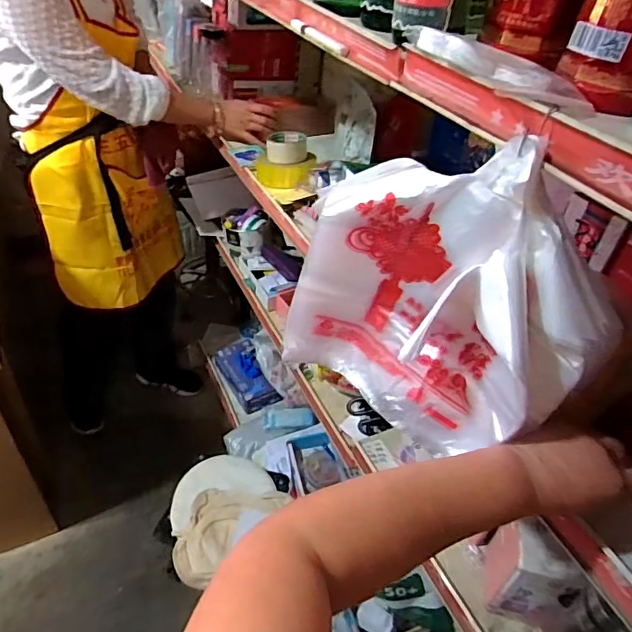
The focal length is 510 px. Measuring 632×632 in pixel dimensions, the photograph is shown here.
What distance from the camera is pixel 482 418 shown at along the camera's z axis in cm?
43.7

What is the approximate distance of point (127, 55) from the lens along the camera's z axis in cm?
105.4

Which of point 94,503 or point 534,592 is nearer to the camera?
point 534,592

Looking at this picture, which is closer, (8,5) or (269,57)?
(8,5)

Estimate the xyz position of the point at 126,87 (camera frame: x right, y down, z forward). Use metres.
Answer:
(-0.378, -0.457, 1.013)

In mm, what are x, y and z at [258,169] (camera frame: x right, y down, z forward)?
(-117, -300, 1044)

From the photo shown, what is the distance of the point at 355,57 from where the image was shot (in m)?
0.55

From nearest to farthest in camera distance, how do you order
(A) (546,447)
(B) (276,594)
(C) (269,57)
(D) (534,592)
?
(B) (276,594) < (A) (546,447) < (D) (534,592) < (C) (269,57)

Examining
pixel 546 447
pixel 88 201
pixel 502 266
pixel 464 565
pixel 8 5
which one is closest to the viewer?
pixel 502 266

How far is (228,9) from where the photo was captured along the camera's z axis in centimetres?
127.3

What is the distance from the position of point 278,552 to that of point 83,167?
43.53 inches

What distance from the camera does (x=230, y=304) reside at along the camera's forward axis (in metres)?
2.09

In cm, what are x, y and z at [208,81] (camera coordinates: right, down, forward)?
(-29.6, -64.2, 139.6)

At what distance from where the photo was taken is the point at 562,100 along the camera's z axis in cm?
39.0

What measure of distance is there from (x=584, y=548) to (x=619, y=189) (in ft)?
1.02

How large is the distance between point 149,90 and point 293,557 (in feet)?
3.30

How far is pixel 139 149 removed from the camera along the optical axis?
124.3 centimetres

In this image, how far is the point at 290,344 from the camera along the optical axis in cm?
51.4

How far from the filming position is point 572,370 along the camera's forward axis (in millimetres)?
373

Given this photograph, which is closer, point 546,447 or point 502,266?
point 502,266

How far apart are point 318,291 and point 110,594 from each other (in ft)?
4.02

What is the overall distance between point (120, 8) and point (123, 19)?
0.100 feet

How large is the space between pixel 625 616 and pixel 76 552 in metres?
1.35
